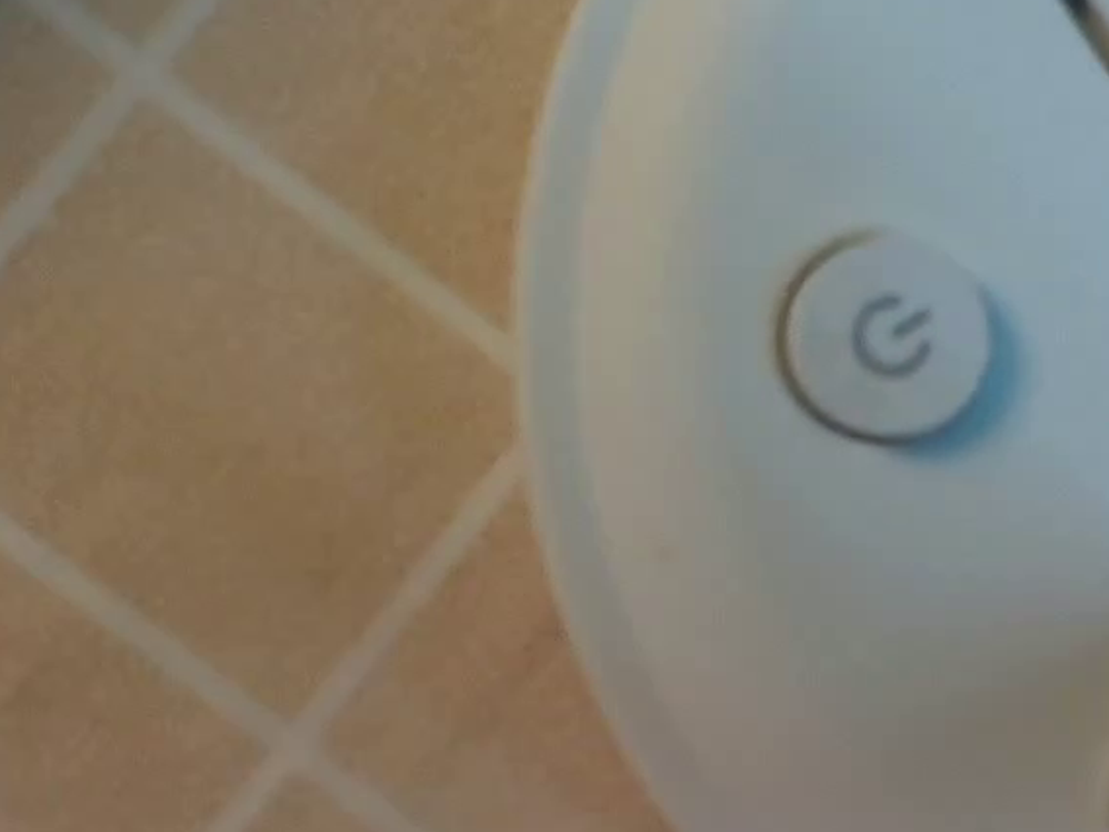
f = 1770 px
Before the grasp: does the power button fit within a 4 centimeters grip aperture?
yes
